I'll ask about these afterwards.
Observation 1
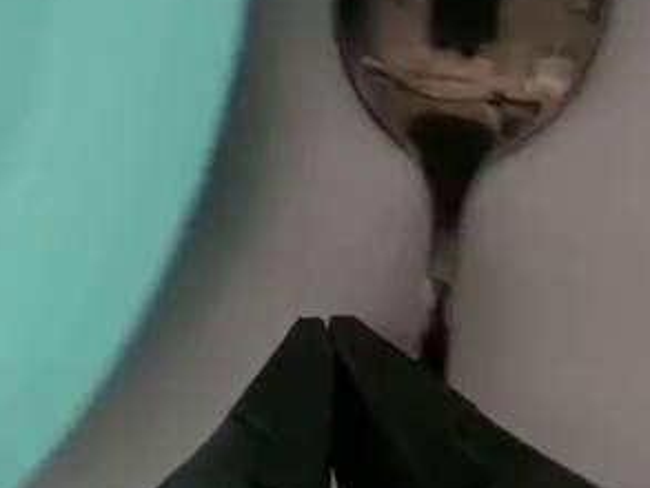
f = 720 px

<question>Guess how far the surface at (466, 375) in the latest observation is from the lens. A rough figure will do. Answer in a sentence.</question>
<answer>The distance between the lens and the surface at (466, 375) in the latest observation is 117 mm.</answer>
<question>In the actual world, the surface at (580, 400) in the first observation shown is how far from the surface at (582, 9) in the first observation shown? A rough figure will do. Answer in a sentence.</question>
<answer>The surface at (582, 9) in the first observation shown lies at a distance from the surface at (580, 400) in the first observation shown of about 59 mm.</answer>
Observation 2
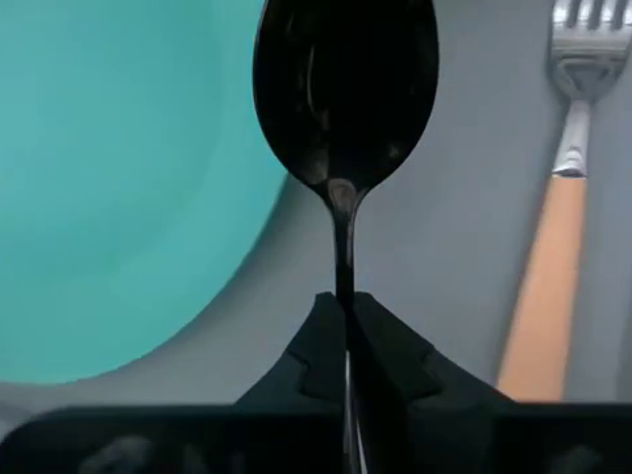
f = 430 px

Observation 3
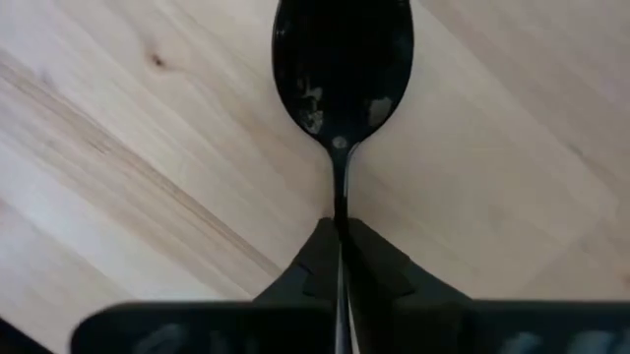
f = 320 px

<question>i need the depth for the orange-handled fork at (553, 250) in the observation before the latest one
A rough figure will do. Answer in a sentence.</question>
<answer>The camera is separated from the orange-handled fork at (553, 250) in the observation before the latest one by 138 mm.</answer>
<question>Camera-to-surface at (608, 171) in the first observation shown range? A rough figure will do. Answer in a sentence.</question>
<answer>The surface at (608, 171) in the first observation shown has a depth from the camera of 115 mm.</answer>
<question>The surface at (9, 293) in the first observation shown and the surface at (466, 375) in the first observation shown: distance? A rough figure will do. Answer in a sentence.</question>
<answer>The direct distance between the surface at (9, 293) in the first observation shown and the surface at (466, 375) in the first observation shown works out to 77 mm.</answer>
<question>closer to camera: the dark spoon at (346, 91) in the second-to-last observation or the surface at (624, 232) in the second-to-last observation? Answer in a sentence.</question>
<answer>Of the dark spoon at (346, 91) in the second-to-last observation and the surface at (624, 232) in the second-to-last observation, the camera is closer to the dark spoon at (346, 91) in the second-to-last observation.</answer>
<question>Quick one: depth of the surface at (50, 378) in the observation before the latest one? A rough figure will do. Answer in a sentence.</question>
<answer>The surface at (50, 378) in the observation before the latest one has a depth from the camera of 180 mm.</answer>
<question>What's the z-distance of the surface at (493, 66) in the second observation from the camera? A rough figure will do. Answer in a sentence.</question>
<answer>Looking through the camera, the surface at (493, 66) in the second observation is about 152 mm away.</answer>
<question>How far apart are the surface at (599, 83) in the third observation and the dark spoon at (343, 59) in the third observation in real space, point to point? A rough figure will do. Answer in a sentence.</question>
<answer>The distance from the surface at (599, 83) in the third observation to the dark spoon at (343, 59) in the third observation is 71 mm.</answer>
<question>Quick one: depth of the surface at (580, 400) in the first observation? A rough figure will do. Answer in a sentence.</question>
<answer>The image puts the surface at (580, 400) in the first observation at a depth of 114 mm.</answer>
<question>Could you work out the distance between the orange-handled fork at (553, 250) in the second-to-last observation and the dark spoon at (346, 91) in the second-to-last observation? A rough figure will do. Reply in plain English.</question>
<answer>Straight-line distance, the orange-handled fork at (553, 250) in the second-to-last observation to the dark spoon at (346, 91) in the second-to-last observation: 93 mm.</answer>
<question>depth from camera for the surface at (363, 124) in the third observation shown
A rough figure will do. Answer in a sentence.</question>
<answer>Measured from the camera, the surface at (363, 124) in the third observation shown is 87 mm away.</answer>
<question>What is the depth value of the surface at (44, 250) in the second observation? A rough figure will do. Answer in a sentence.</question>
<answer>The distance from the camera to the surface at (44, 250) in the second observation is 203 mm.</answer>
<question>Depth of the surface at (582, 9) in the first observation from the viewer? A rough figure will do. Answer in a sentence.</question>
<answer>The image puts the surface at (582, 9) in the first observation at a depth of 110 mm.</answer>
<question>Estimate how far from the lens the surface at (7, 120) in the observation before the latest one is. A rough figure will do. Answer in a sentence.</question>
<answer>The scene depth at the surface at (7, 120) in the observation before the latest one is 213 mm.</answer>
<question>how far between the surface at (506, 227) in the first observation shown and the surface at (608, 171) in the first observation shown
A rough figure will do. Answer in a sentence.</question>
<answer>Between the surface at (506, 227) in the first observation shown and the surface at (608, 171) in the first observation shown, the distance is 17 mm.</answer>
